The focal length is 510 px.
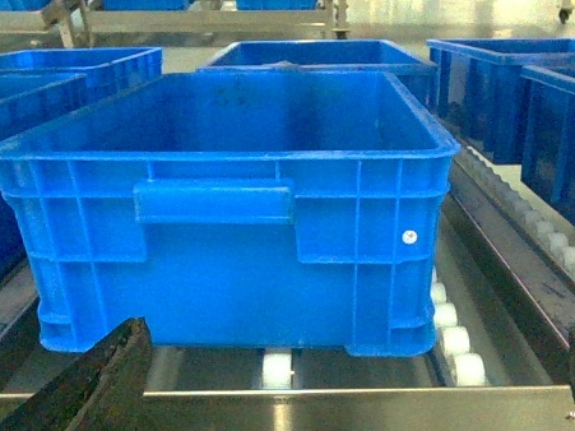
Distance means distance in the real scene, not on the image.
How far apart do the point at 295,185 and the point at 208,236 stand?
7.4 centimetres

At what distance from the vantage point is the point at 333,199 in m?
0.332

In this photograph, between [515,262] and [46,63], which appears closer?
[515,262]

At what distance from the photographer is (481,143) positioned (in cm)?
85.1

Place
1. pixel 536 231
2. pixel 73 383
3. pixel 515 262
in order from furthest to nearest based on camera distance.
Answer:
pixel 536 231
pixel 515 262
pixel 73 383

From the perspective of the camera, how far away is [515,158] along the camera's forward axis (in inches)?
30.56

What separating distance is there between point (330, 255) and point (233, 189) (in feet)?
0.271

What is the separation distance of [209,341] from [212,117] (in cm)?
44.5

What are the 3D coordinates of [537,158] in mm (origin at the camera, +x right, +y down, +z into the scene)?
(356, -81, 712)

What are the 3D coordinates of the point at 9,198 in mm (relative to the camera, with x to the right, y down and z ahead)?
(-189, -12, 354)

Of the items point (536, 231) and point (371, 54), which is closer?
point (536, 231)

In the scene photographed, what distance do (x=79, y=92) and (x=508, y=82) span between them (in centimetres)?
64.2

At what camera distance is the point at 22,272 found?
1.606ft

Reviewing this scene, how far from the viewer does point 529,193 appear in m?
0.779

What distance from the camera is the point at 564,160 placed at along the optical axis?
62.5cm

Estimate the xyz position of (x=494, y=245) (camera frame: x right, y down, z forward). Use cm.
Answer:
(21.7, 3.1, 52.6)

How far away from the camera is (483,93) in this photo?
0.853 m

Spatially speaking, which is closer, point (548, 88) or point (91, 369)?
point (91, 369)

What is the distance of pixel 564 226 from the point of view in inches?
27.20

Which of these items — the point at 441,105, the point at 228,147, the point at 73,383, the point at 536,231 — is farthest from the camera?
the point at 441,105

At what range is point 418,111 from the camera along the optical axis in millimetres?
463

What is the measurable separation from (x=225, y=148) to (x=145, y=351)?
695mm

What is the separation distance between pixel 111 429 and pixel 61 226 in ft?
1.013
